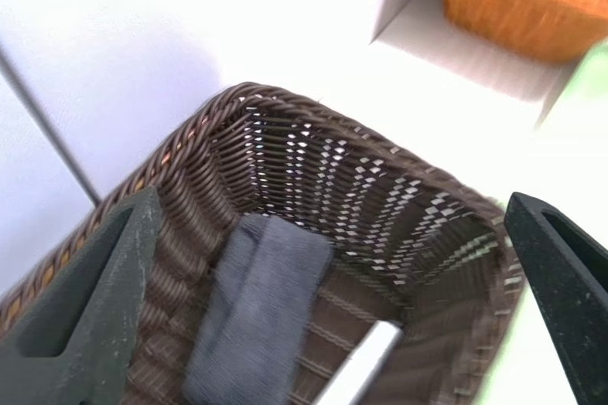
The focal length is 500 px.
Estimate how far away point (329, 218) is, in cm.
32.6
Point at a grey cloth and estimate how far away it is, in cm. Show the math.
Pixel: (278, 255)
Opposite edges: (209, 306), (303, 334)
Size in pixels = sqrt((303 - 209)**2 + (334 - 306)**2) = 98 px
Real size ~ 5.5 cm
Depth = focal length * real size / size in pixels = 500 * 5.5 / 98 = 28.1 cm
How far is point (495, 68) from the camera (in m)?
0.45
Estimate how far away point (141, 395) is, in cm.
29.6
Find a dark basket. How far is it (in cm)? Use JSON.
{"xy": [267, 154], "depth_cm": 31.5}
